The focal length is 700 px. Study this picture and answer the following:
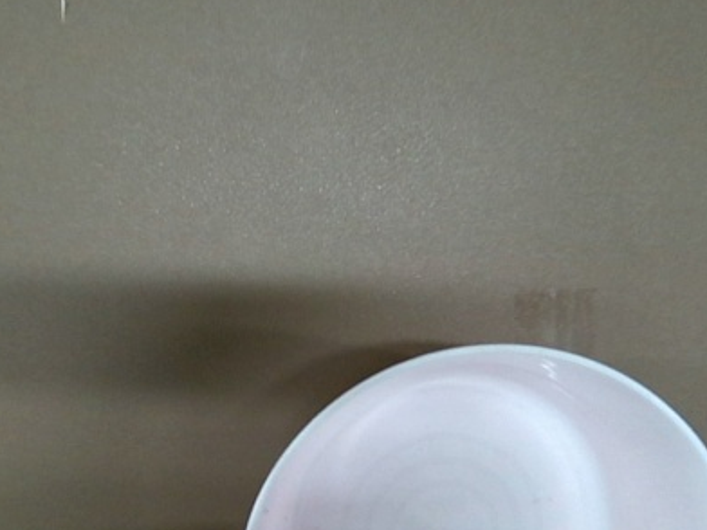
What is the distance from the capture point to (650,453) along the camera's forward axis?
16.8cm

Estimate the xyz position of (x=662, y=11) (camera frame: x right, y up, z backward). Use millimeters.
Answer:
(80, 65, -196)

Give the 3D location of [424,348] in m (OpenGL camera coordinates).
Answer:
(0.019, -0.023, -0.193)

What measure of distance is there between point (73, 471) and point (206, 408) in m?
0.042

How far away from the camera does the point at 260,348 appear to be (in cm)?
18.9

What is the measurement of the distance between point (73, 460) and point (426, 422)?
9.9cm

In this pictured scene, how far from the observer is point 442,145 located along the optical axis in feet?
0.629

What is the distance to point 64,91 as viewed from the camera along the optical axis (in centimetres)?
18.2

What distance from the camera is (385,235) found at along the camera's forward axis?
0.627ft

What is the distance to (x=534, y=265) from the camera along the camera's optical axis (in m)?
0.195

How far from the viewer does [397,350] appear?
19.3 cm

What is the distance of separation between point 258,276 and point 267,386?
0.030 metres

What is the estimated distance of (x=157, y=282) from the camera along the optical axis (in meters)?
0.186

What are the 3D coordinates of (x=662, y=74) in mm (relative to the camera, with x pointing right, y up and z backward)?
(81, 49, -197)

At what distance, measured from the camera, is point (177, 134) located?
185 mm

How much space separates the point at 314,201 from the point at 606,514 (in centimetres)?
11.4

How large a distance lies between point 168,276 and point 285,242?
0.108 ft

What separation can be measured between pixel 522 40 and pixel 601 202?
0.156ft
